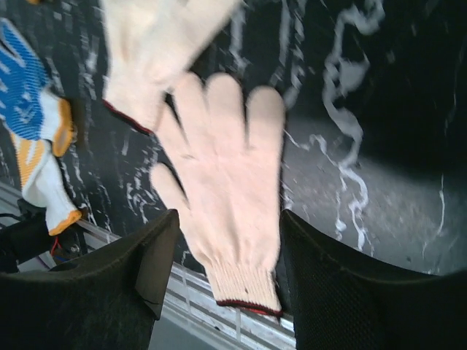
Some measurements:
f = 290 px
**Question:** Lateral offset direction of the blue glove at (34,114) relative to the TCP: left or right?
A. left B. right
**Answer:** A. left

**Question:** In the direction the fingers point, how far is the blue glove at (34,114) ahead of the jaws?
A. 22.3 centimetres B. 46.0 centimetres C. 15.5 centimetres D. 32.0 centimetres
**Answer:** A. 22.3 centimetres

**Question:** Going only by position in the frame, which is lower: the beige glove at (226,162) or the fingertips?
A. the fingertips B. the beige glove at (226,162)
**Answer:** A. the fingertips

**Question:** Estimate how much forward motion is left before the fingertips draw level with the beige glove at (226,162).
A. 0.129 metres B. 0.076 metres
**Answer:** B. 0.076 metres

